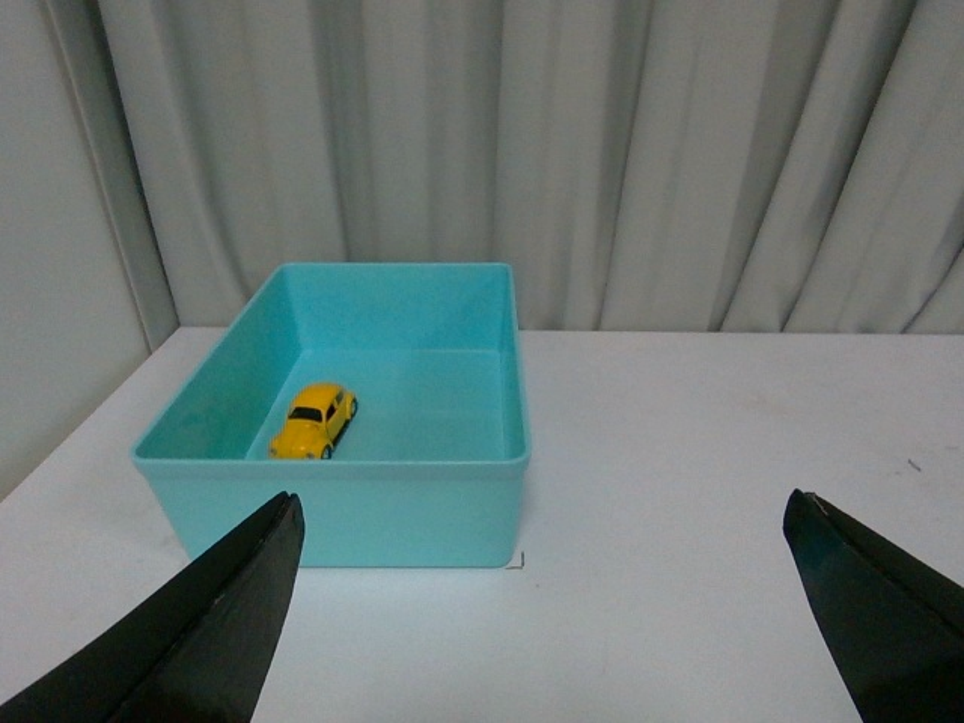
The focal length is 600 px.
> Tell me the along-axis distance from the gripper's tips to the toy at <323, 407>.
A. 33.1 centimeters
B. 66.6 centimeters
A.
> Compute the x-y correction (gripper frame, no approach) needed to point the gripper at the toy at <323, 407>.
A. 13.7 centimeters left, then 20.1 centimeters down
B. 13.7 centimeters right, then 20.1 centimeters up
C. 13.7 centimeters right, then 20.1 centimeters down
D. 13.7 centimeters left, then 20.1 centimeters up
A.
